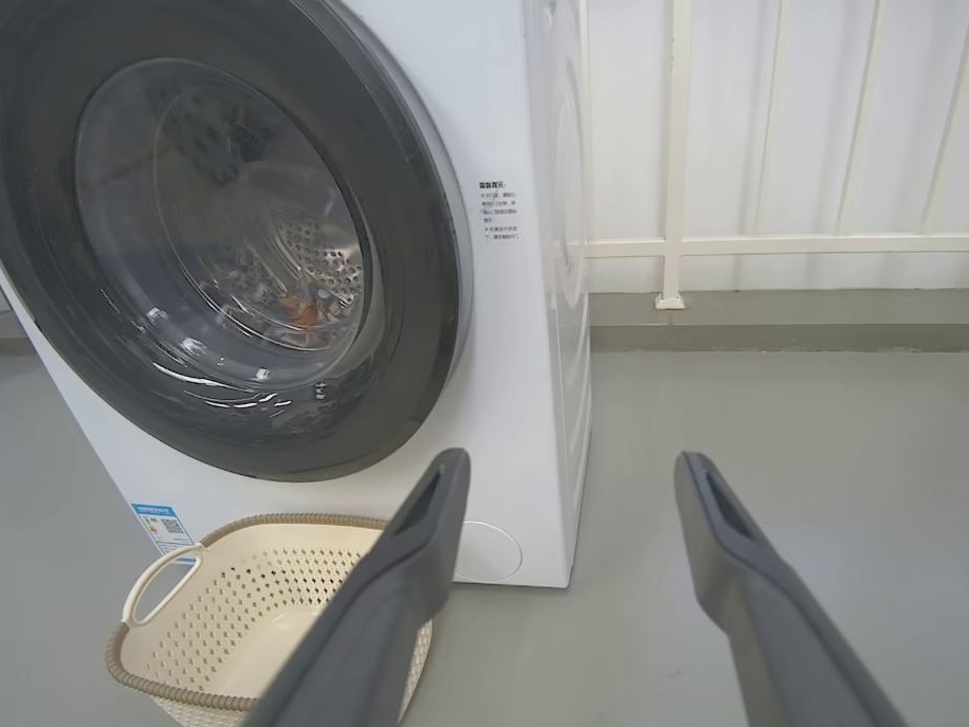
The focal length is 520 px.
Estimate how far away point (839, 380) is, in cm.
110.6
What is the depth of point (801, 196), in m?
1.201
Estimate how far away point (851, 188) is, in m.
1.167
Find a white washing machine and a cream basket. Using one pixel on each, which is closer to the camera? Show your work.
White washing machine: pixel (515, 350), depth ~ 48.5 cm
Cream basket: pixel (198, 676), depth ~ 55.5 cm
Compare the depths: 48.5 < 55.5
Closer to the camera: white washing machine
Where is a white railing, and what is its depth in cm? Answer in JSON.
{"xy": [884, 243], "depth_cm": 119.5}
